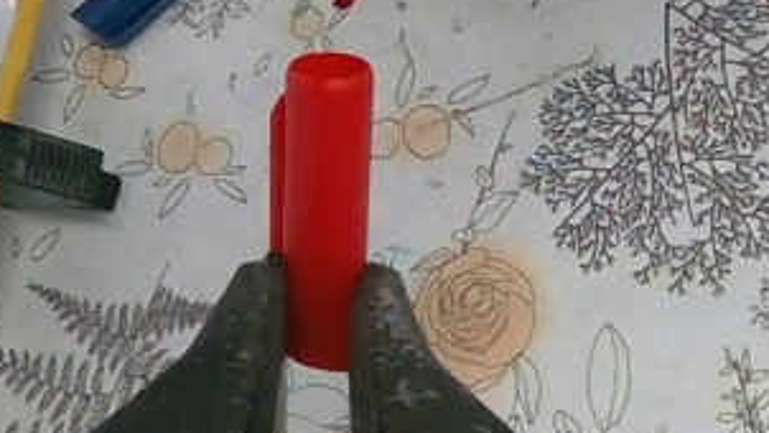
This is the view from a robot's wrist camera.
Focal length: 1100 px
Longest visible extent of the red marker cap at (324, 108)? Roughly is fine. 4 cm
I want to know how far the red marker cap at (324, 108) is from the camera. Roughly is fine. 13 cm
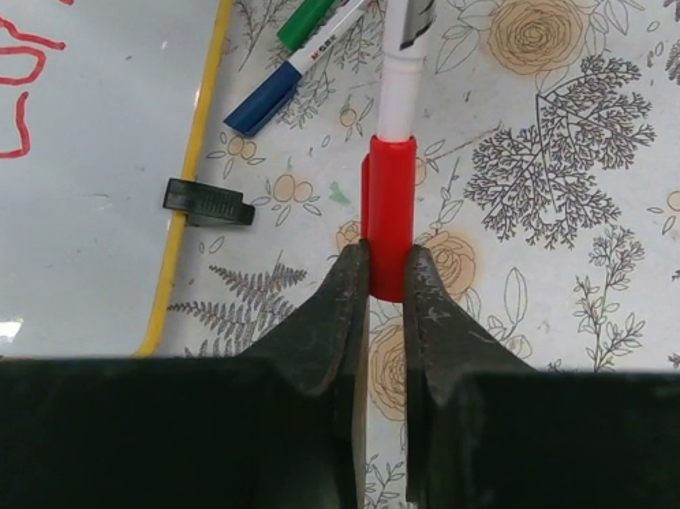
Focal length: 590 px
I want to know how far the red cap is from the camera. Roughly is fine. 13 cm
